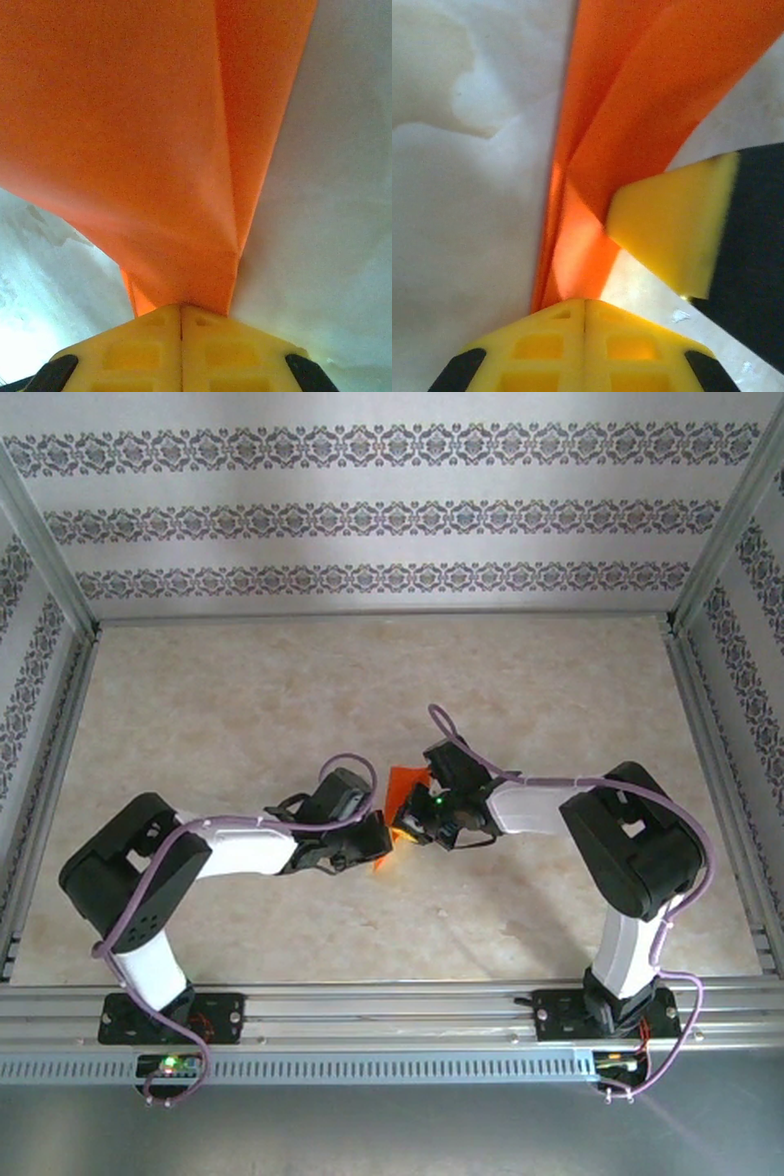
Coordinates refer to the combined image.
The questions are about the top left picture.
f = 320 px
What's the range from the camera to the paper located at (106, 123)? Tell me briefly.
Somewhere near 69 mm.

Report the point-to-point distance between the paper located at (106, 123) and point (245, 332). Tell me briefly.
Somewhere around 56 mm.

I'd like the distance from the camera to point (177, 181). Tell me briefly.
Roughly 69 mm.

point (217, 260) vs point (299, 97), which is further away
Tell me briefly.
Point (217, 260).

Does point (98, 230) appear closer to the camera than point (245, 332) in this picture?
no

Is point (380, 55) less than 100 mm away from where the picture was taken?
yes

